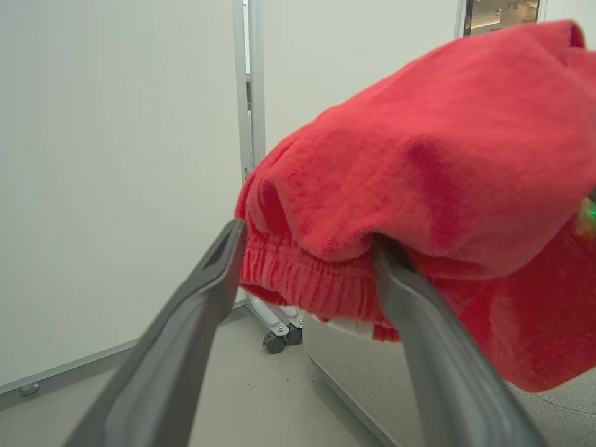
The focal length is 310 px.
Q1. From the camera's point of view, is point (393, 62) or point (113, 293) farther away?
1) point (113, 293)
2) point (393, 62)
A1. 2) point (393, 62)

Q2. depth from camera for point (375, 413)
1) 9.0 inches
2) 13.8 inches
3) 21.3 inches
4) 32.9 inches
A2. 3) 21.3 inches

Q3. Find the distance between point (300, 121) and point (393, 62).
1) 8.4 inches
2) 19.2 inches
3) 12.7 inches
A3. 2) 19.2 inches

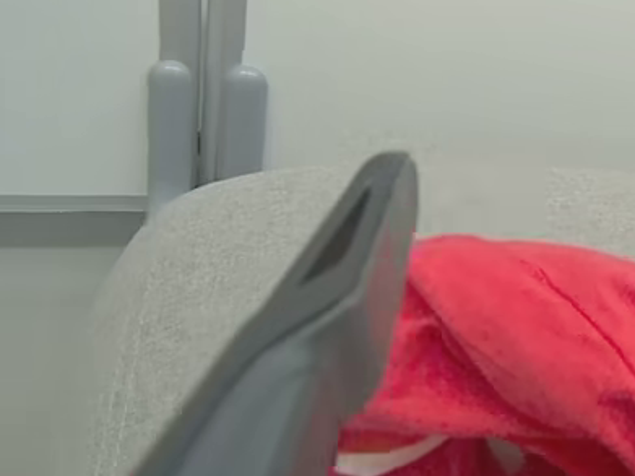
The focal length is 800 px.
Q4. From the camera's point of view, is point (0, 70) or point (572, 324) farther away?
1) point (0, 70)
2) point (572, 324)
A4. 1) point (0, 70)

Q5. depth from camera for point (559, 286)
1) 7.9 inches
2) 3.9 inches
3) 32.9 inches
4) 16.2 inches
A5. 1) 7.9 inches

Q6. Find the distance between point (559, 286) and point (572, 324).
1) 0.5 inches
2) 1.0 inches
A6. 1) 0.5 inches

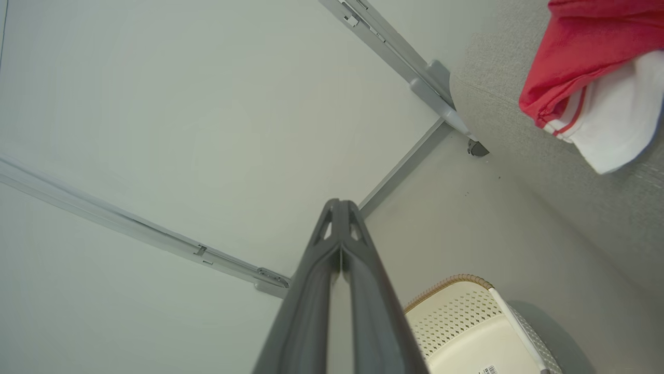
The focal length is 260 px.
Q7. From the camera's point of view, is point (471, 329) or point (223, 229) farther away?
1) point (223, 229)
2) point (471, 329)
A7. 1) point (223, 229)

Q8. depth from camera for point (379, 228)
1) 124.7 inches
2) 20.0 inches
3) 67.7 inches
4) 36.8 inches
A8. 4) 36.8 inches

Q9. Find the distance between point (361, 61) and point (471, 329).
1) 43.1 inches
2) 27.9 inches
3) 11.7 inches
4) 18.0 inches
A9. 2) 27.9 inches

